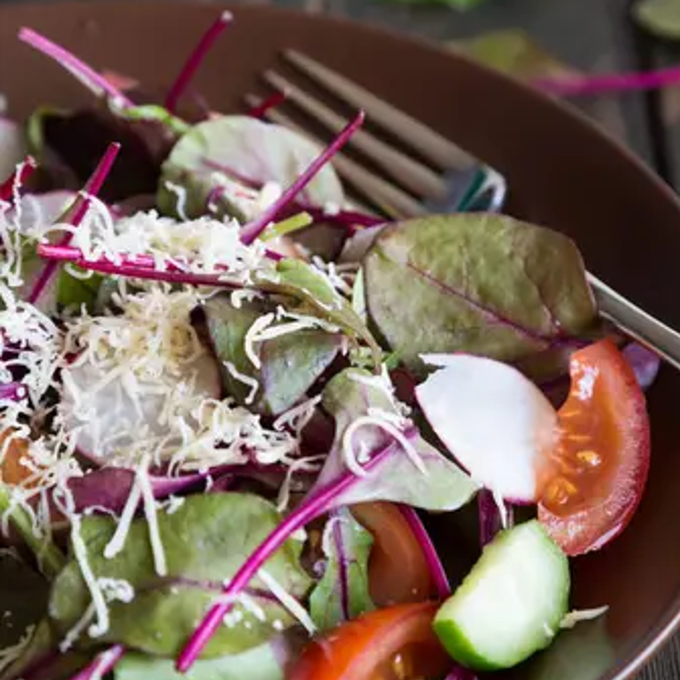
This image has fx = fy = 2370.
What's the overall length of the tomato wedge at (595, 453)? [mm]
Answer: Somewhere around 46 mm.
What's the overall length of the white radish slice at (126, 411)? [mm]
Answer: Looks like 32 mm.
What's the actual width across the cucumber slice at (508, 601)? [mm]
Answer: I'd put it at 21 mm.
Looking at the picture, what's the actual width of the tomato wedge at (595, 453)? [mm]
Answer: Maybe 20 mm.
In this picture, how far from the camera is the chard leaf at (185, 577)? [mm]
Answer: The chard leaf at (185, 577) sits about 459 mm away.
Tell me how far into the scene the tomato wedge at (595, 453) sits, measured from the camera. [mm]
Answer: Roughly 515 mm from the viewpoint.
